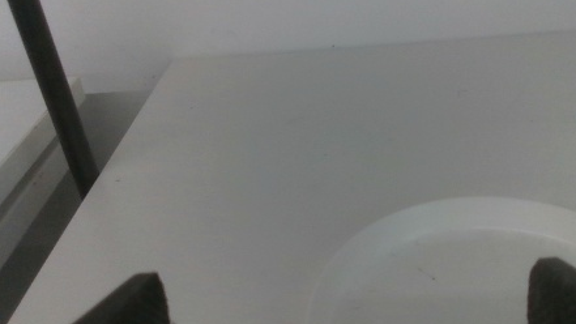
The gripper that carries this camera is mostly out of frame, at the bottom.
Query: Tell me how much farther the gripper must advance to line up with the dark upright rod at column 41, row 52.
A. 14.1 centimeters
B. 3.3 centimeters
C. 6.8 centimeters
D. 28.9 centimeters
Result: D
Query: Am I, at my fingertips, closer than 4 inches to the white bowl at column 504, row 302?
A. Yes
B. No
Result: B
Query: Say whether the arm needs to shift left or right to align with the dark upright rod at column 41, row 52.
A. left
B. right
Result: A
